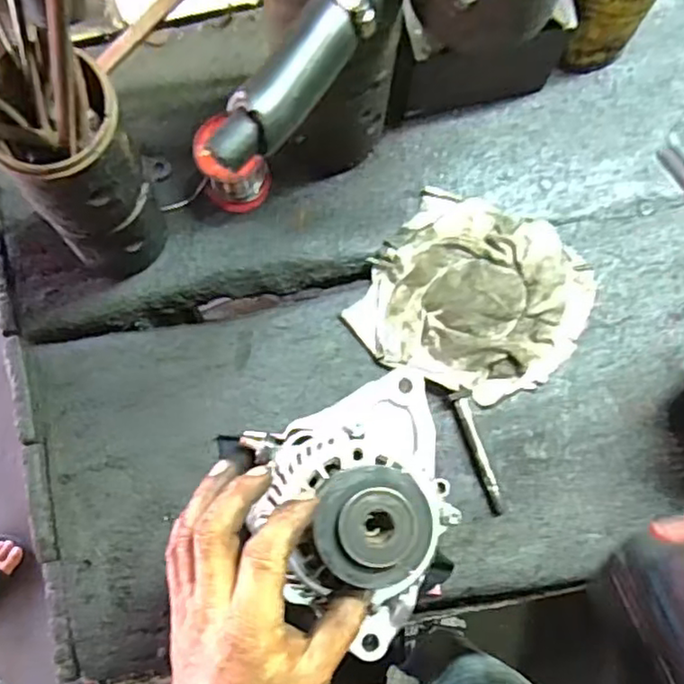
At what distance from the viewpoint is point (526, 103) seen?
1.893 ft

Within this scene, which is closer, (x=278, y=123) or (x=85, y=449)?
(x=278, y=123)

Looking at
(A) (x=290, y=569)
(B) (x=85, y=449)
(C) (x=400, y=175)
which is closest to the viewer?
(A) (x=290, y=569)

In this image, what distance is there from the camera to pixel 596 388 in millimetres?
531

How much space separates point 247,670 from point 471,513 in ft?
0.83

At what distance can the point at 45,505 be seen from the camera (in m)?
0.48

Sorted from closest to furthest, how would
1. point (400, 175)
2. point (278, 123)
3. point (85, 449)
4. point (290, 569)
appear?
point (278, 123), point (290, 569), point (85, 449), point (400, 175)

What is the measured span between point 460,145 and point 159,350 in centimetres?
29.8

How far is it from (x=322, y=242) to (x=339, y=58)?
0.739ft

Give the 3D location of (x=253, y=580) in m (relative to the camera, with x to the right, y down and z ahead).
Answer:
(-0.046, 0.124, 0.318)

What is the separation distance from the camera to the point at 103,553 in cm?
48.5

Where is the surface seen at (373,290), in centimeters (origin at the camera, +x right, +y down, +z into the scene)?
(2.4, -3.8, 54.2)

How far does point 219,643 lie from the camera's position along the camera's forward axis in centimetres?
31.5

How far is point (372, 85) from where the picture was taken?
485mm

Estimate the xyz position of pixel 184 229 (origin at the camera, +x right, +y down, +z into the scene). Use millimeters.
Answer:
(-133, -89, 552)

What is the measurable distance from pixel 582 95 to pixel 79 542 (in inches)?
21.37

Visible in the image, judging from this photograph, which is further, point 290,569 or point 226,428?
point 226,428

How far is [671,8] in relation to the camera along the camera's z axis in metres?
0.59

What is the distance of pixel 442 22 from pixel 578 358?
26.8 centimetres

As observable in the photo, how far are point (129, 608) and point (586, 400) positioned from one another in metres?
0.40

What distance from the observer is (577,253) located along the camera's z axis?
0.55 meters

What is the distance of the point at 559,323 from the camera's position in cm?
53.4
